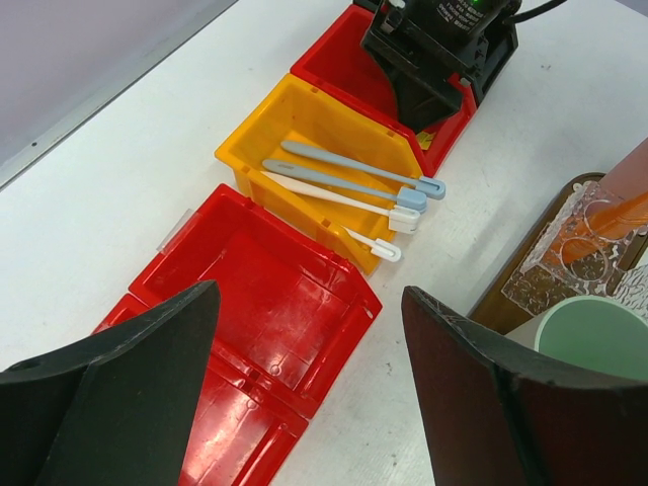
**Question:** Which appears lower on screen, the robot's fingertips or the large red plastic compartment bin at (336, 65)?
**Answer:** the robot's fingertips

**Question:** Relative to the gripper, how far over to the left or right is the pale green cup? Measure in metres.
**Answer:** 0.195 right

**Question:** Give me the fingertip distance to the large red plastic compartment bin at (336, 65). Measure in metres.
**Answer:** 0.398

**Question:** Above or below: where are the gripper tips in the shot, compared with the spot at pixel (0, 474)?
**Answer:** above

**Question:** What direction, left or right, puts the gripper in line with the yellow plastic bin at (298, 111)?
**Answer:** left

